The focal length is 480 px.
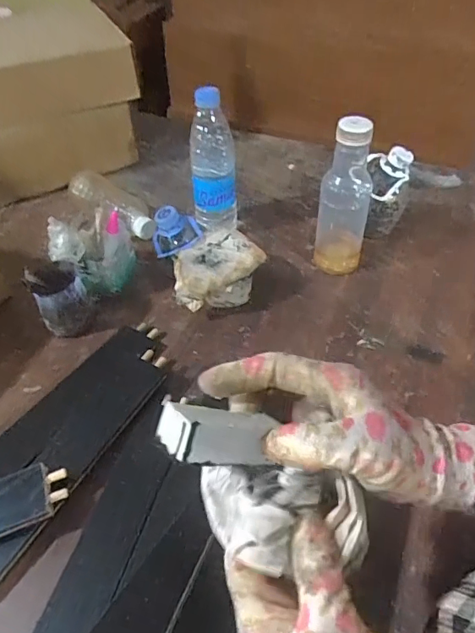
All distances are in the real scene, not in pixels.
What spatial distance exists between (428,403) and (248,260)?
10.63 inches

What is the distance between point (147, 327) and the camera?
0.612 m

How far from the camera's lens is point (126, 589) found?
1.279ft

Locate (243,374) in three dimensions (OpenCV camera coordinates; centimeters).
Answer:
(0.4, 3.4, 27.9)

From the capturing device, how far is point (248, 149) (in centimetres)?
91.5

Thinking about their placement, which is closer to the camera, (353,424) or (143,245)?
(353,424)

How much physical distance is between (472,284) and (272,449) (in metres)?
0.503

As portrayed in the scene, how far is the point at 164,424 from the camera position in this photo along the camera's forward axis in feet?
0.838

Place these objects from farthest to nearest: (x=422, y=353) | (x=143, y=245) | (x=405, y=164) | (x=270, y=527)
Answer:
(x=143, y=245) > (x=405, y=164) > (x=422, y=353) > (x=270, y=527)

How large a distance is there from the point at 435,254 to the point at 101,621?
1.990 feet

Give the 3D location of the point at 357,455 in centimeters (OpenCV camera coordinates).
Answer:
(6.2, 7.2, 24.7)

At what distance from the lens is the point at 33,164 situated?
859 millimetres

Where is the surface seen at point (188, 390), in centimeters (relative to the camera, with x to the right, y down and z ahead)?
(-5.7, 8.5, 54.9)

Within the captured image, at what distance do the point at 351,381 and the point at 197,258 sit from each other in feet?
1.225

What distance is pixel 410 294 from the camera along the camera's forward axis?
64.1 cm

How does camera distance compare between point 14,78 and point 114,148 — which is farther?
point 114,148

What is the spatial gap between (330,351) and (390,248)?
0.701 ft

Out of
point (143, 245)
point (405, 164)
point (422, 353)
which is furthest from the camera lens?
point (143, 245)

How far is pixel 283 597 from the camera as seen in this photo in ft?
0.842

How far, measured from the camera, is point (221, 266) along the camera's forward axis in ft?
1.975

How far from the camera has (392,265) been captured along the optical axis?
68.7 centimetres

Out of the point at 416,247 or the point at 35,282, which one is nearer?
the point at 35,282

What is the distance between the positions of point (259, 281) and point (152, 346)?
17.7cm
